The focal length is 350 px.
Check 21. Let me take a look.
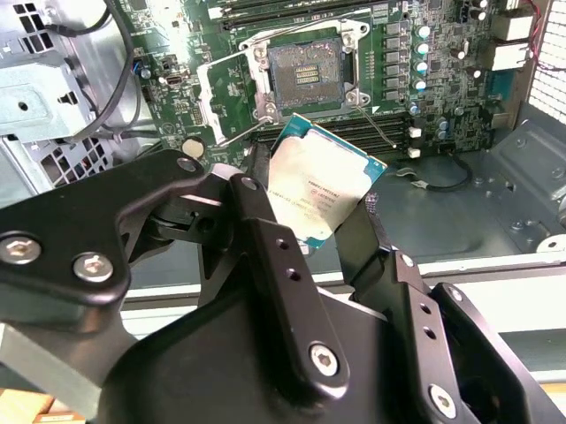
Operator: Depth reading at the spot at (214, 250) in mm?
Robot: 110
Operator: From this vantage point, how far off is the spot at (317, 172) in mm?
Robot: 142
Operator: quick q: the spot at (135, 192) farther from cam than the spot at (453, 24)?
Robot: No
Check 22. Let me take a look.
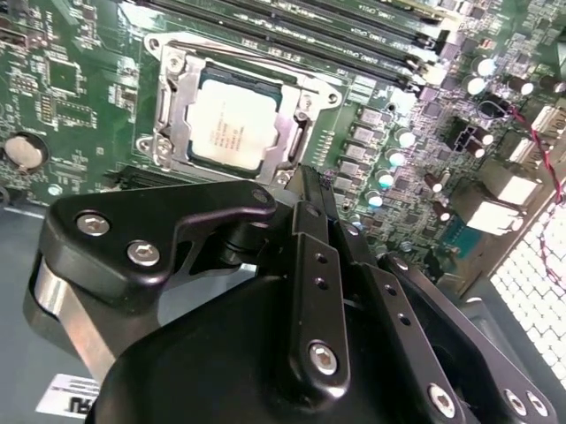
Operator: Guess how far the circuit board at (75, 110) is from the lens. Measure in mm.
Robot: 192
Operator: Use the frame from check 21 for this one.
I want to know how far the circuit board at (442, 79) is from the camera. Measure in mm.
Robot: 290
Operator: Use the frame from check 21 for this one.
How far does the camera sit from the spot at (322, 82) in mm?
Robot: 292
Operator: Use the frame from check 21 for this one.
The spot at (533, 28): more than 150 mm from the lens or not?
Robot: Yes
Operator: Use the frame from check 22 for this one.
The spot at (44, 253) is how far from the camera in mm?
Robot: 70
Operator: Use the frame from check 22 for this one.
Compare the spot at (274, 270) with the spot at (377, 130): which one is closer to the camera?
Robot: spot at (274, 270)
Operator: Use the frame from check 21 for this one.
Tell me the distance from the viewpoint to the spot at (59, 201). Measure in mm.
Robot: 71
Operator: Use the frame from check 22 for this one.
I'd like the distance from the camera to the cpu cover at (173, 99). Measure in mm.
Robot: 181
